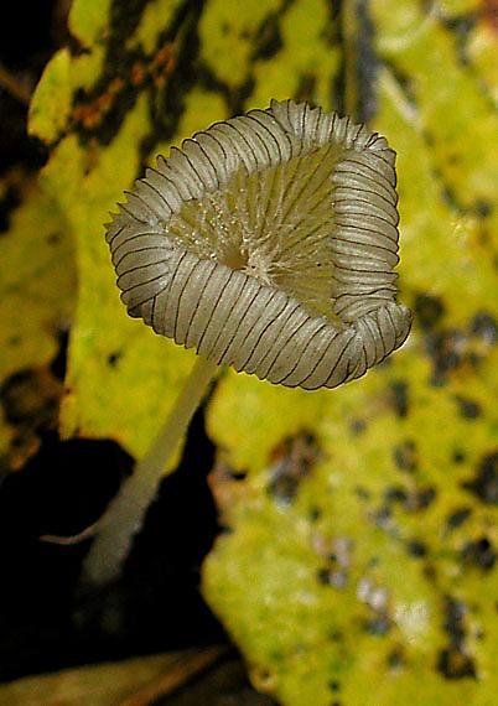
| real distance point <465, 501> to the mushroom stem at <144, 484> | 22 mm |
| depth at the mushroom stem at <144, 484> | 115 mm |
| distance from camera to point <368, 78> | 117 mm |
